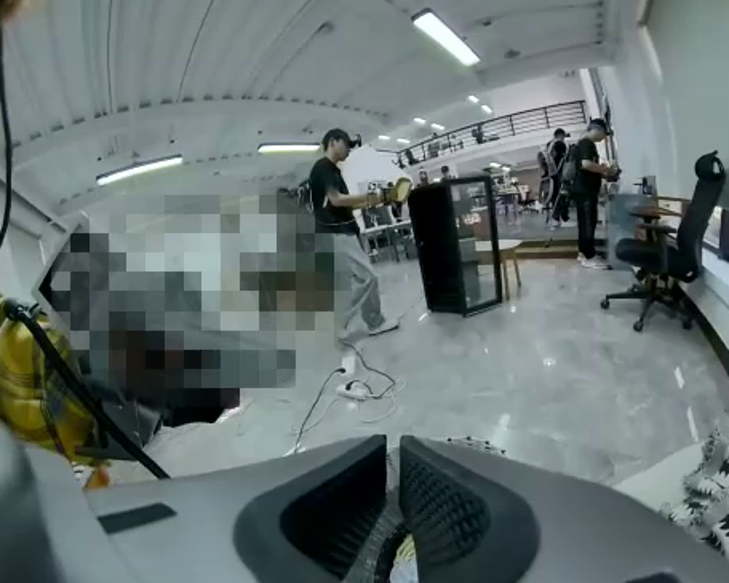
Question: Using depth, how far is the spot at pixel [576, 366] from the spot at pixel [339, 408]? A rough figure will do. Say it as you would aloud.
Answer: Four feet

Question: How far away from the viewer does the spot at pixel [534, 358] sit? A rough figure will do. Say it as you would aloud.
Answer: Four feet

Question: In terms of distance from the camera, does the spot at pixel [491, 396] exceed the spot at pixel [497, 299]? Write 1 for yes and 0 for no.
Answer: 0

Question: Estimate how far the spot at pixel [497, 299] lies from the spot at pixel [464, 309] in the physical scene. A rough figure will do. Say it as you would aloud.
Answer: One foot

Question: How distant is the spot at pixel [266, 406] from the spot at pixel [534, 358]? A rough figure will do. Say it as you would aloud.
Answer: Five feet

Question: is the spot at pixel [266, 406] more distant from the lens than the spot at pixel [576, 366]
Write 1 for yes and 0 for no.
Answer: 1

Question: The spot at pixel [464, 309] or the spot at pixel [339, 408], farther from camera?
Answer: The spot at pixel [464, 309]

